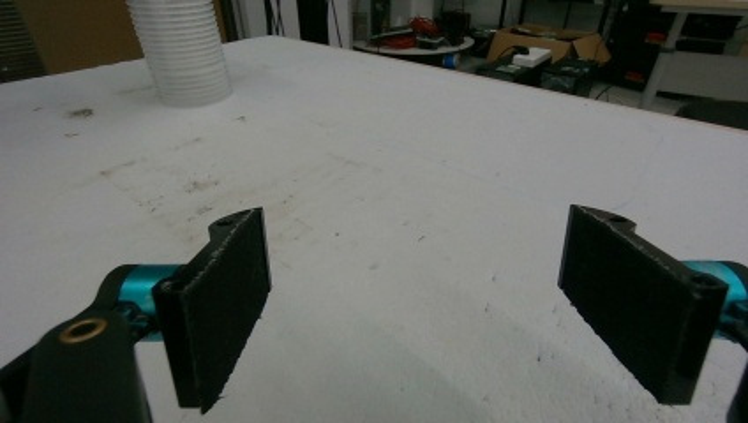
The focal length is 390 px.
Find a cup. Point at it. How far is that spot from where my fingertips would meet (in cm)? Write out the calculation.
Where the fingertips would meet: pixel (403, 233), depth ≈ 11.2 cm
Cup: pixel (180, 48), depth ≈ 33.8 cm
Forward = object depth - fingertip depth = 33.8 - 11.2 = 22.6 cm
Right of the fingertips ≈ -18.0 cm
Down from the fingertips ≈ -15.1 cm
Straight-line distance = √(forward² + right² + down²) = √(22.6² + (-18.0)² + (-15.1)²) = 32.6 cm
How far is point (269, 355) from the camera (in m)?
0.15
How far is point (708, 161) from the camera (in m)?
0.27
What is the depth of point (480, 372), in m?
0.14
